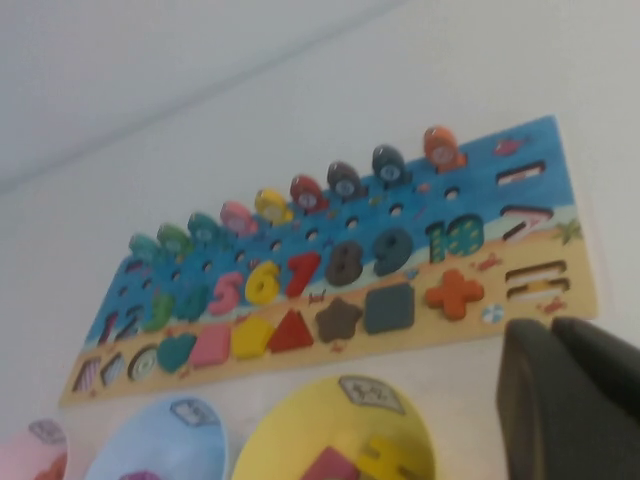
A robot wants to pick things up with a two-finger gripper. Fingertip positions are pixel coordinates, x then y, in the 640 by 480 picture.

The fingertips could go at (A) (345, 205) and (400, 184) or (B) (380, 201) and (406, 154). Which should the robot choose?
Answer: B

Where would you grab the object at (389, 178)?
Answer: [[369, 189], [425, 166]]

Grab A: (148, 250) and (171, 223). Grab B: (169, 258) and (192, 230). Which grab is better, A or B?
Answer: B

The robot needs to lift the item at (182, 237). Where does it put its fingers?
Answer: [[134, 260], [199, 233]]

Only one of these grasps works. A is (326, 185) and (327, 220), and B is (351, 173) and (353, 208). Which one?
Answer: B

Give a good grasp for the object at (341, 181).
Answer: [[334, 205], [370, 178]]

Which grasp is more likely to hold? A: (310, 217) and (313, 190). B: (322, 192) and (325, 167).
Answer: A

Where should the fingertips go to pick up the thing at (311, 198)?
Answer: [[294, 215], [334, 191]]

